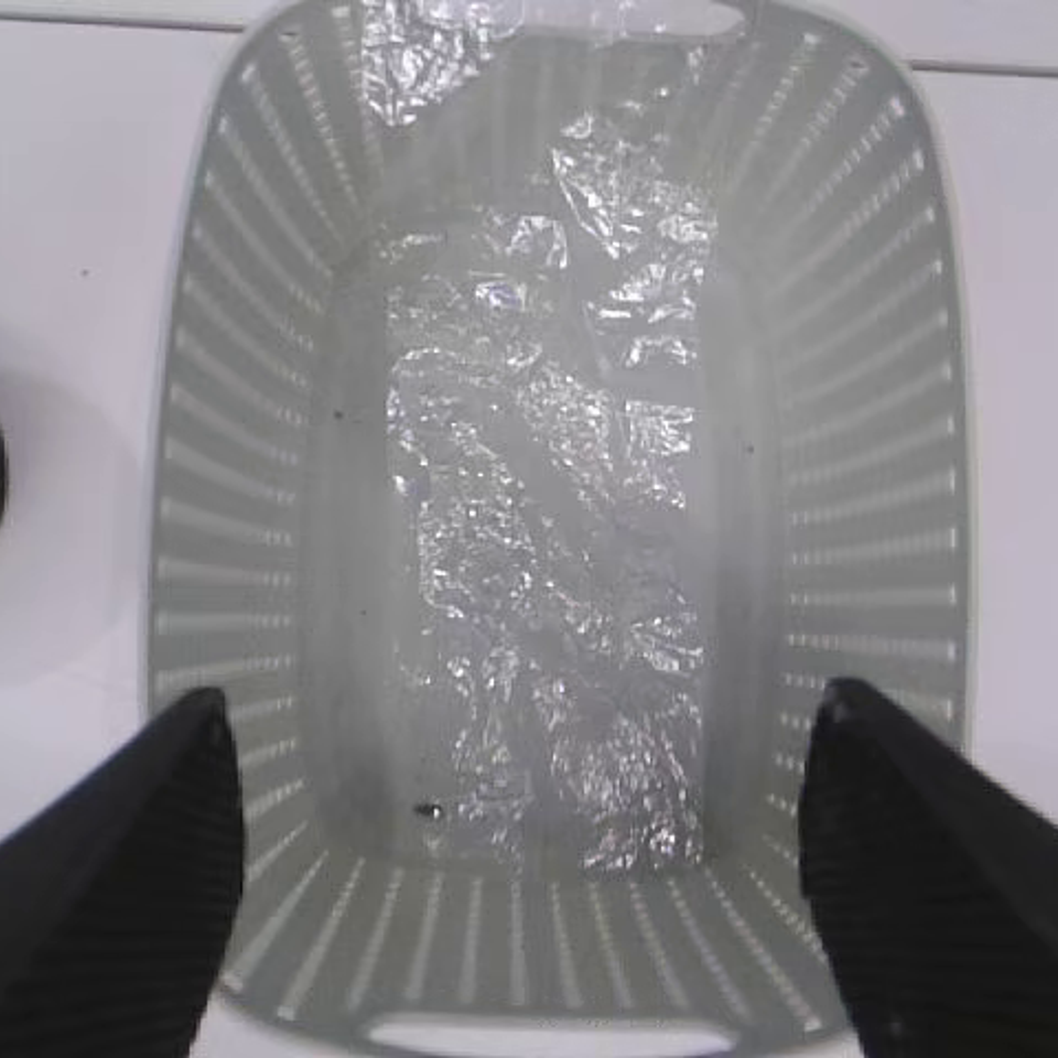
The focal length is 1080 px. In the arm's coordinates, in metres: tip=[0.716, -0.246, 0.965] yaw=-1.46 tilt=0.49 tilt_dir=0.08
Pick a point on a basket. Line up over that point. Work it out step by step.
Basket: pixel (236, 549)
Spot straight below the gripper: (497, 620)
Gap right in the picture ~ -0.061 m
Gap up in the picture ~ 0.019 m
Picture right, in the arm's axes = (cos(yaw), sin(yaw)) = (cos(-1.46), sin(-1.46)) = (0.111, -0.994)
Picture up, in the arm's axes = (-sin(yaw), cos(yaw)) = (0.994, 0.111)
Move = gap right * picture right + gap up * picture up = -0.061 * (0.111, -0.994) + 0.019 * (0.994, 0.111) = (0.012, 0.063) m
Target = tip + move = (0.716, -0.246) + (0.012, 0.063) = (0.728, -0.183) m
Length of the move = sqrt(0.012**2 + 0.063**2) = 0.064 m
Already lined up (within 0.02 m)? 0.064 >= 0.02, so no
